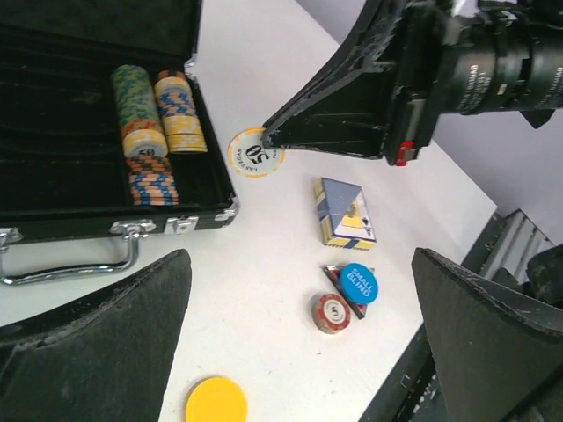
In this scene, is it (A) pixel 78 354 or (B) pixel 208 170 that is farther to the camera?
(B) pixel 208 170

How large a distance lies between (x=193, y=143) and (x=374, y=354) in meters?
0.294

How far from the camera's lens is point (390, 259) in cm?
49.1

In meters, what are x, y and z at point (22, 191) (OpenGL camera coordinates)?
(-0.214, 0.016, -0.326)

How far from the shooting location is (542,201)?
27.28 inches

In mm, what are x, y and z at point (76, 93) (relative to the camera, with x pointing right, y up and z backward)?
(-215, 124, -411)

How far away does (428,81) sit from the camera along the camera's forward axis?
8.22 inches

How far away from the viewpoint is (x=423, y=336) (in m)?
0.443

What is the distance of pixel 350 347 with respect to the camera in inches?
15.42

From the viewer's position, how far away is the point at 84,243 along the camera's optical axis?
0.338m

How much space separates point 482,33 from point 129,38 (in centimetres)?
37.7

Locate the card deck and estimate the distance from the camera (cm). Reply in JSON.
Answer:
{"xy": [345, 214], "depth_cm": 46.9}

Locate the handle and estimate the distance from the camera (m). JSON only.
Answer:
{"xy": [63, 268], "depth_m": 0.312}

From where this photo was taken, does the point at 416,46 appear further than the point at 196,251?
No

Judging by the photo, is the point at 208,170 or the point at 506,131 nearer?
the point at 208,170

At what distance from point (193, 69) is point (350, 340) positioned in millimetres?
412

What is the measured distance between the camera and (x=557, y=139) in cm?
63.7

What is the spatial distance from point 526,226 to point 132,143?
2.313 ft

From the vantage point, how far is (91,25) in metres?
0.416
